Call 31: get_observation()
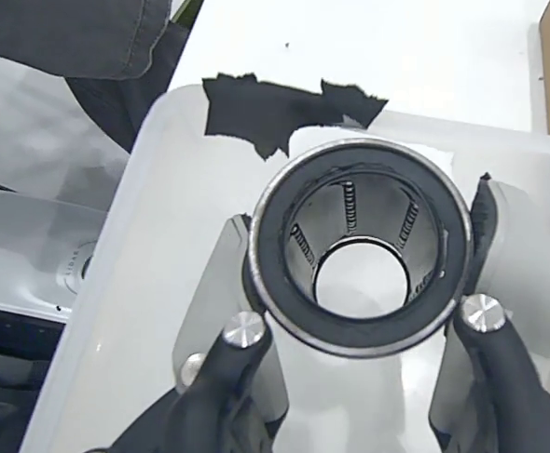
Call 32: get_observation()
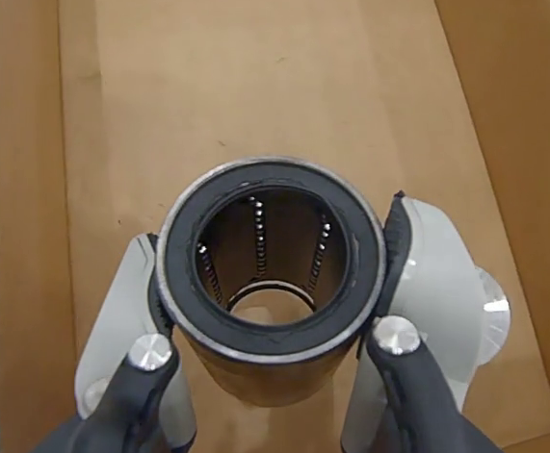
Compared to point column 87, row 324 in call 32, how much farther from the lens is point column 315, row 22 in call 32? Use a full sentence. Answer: The distance from the camera to point column 315, row 22 in call 32 exceeds that to point column 87, row 324 in call 32 by 51 mm.
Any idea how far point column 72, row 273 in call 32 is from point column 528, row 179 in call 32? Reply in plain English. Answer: Straight-line distance, point column 72, row 273 in call 32 to point column 528, row 179 in call 32: 205 mm.
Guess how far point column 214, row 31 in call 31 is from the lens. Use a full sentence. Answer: Point column 214, row 31 in call 31 sits 324 mm from the camera.
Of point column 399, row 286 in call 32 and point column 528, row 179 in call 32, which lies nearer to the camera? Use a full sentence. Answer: Between point column 528, row 179 in call 32 and point column 399, row 286 in call 32, the nearer to the camera turns out to be point column 399, row 286 in call 32.
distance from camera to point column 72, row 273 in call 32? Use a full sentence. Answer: The camera sees point column 72, row 273 in call 32 at a depth of 198 mm.
